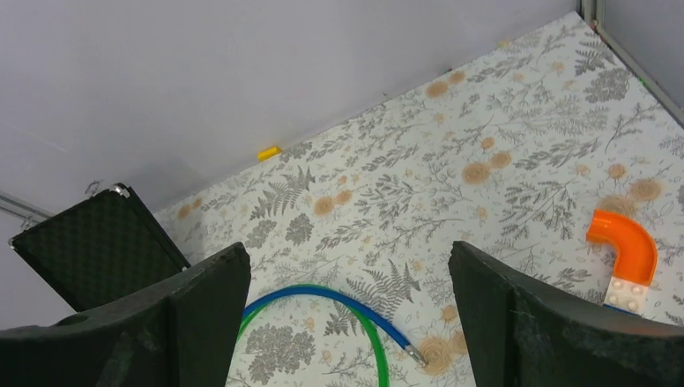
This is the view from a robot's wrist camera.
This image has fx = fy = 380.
### Can you tell how far the point at [264, 352] is from the camera? A rough figure will do. Tell me briefly.
It's 58 centimetres away.

### Tell me how far into the scene the point at [176, 344] sits, measured from the camera. A rough figure will do. Tell me briefly.
9 centimetres.

### Let me know the depth of the point at [356, 261]. A rough figure will do. Tell me briefly.
It's about 59 centimetres away.

